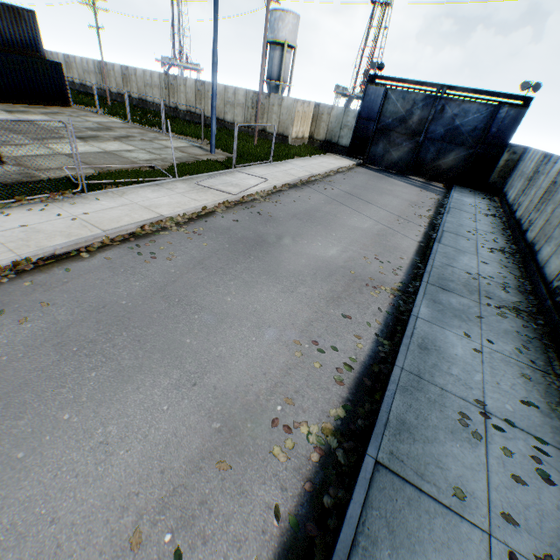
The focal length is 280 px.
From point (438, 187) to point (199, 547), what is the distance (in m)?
24.2

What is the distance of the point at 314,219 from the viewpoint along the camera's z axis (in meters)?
11.3

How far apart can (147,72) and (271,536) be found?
38072mm

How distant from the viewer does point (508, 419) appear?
4.54 metres

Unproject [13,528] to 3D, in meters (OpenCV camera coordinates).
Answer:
(-2.64, 2.47, 2.78)

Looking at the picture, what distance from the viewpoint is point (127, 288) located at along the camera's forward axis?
6027 millimetres

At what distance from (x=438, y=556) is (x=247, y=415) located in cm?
262

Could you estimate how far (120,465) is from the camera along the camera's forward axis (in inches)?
132

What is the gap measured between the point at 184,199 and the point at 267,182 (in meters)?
5.04

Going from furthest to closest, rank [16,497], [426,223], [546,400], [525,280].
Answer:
[426,223] > [525,280] > [546,400] > [16,497]

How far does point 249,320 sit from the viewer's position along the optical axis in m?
5.79

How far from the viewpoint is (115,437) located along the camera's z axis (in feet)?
11.8

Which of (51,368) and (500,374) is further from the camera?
(500,374)

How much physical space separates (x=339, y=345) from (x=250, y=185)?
32.3ft

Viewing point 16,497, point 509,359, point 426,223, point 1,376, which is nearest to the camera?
point 16,497

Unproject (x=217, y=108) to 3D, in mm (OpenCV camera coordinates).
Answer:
(-5914, -16253, 26469)

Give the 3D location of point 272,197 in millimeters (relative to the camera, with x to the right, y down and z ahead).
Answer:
(-340, -3784, 12812)

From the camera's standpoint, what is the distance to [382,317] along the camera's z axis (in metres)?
6.61

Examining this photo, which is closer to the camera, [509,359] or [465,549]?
[465,549]

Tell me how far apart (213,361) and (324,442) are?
2145mm

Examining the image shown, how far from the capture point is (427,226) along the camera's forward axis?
42.3 feet

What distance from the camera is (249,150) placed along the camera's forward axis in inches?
758
